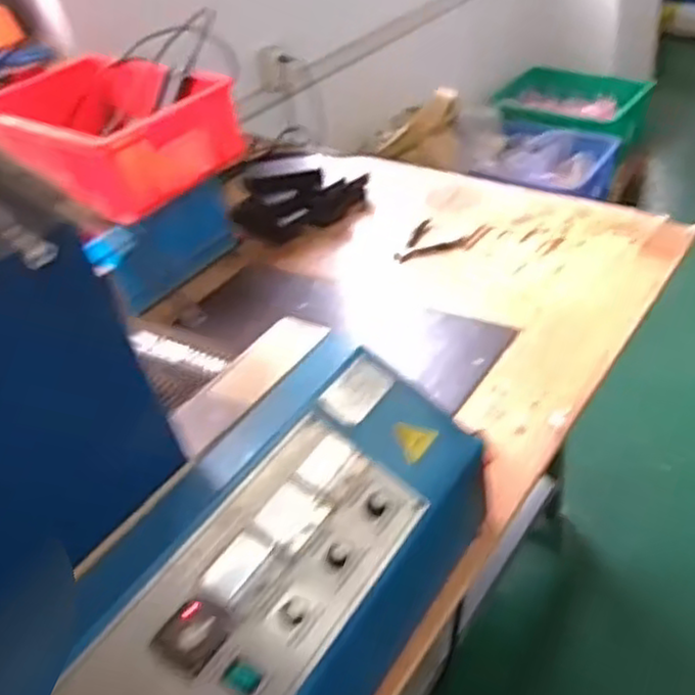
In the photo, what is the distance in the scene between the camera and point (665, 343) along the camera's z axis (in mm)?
2421

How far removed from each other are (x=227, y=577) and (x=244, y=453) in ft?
0.43

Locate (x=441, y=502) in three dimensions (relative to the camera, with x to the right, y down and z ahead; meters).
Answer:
(0.099, 0.164, 0.744)

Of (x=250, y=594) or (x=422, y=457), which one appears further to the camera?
(x=422, y=457)

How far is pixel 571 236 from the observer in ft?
4.39

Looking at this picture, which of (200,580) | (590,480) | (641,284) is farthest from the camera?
(590,480)

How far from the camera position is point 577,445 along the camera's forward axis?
2519mm

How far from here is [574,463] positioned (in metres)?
2.53

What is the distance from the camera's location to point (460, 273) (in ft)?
4.35

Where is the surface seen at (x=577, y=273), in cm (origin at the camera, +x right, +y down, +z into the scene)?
(40.9, -12.9, 126.3)

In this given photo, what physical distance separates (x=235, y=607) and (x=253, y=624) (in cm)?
2.2

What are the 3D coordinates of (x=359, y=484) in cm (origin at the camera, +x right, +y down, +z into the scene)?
(1.3, 13.8, 71.4)

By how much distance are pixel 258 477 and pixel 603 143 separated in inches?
86.43

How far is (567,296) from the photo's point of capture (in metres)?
1.23

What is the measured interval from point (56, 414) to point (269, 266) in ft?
2.72

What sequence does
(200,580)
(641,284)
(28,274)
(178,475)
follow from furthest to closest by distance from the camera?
(641,284), (178,475), (200,580), (28,274)

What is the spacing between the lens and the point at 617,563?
211.0 centimetres

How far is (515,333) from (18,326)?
78.8 centimetres

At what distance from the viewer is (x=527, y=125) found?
2608 millimetres

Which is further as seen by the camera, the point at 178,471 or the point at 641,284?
the point at 641,284

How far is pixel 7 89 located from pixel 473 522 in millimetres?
1162

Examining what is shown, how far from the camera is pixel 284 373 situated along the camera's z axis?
814 millimetres

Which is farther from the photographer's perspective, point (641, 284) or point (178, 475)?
point (641, 284)
